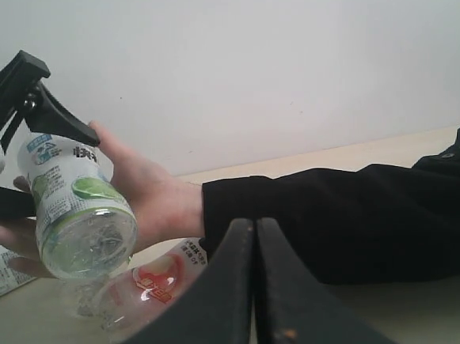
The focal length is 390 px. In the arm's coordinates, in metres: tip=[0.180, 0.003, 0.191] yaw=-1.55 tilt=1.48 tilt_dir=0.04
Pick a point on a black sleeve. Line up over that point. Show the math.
Black sleeve: at (356, 217)
Where the gripper would land: below the picture
Error right in the picture ~ 0.060 m
Error up in the picture ~ 0.161 m
Picture right, in the arm's axes = (cos(yaw), sin(yaw)) = (cos(-1.55), sin(-1.55)) = (0.021, -1.000)
Picture up, in the arm's axes = (-sin(yaw), cos(yaw)) = (1.000, 0.021)
Move = error right * picture right + error up * picture up = 0.060 * (0.021, -1.000) + 0.161 * (1.000, 0.021) = (0.162, -0.057) m
Goal = tip + move = (0.180, 0.003) + (0.162, -0.057) = (0.342, -0.054) m
Distance to move = sqrt(0.162**2 + (-0.057)**2) = 0.172 m
Already lined up (within 0.02 m)? 0.172 >= 0.02, so no
